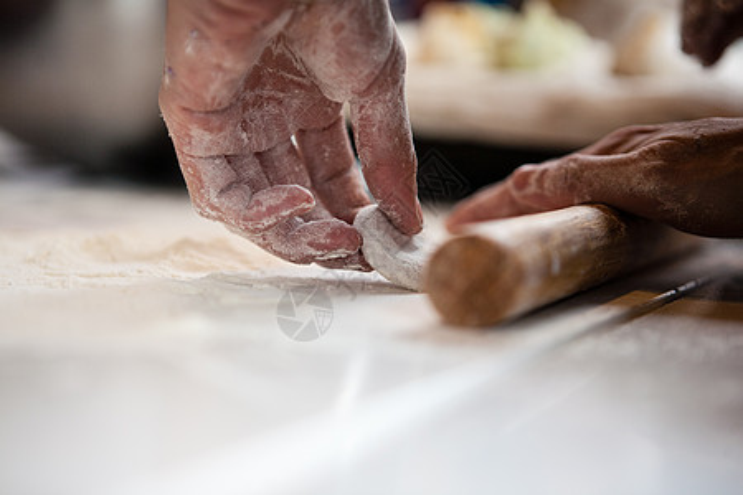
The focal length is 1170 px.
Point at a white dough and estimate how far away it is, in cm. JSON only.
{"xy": [392, 249], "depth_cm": 47.0}
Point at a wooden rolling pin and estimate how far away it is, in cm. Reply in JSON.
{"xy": [540, 261], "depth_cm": 41.3}
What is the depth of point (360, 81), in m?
0.449
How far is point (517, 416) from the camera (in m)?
0.365
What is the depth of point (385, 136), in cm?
46.2
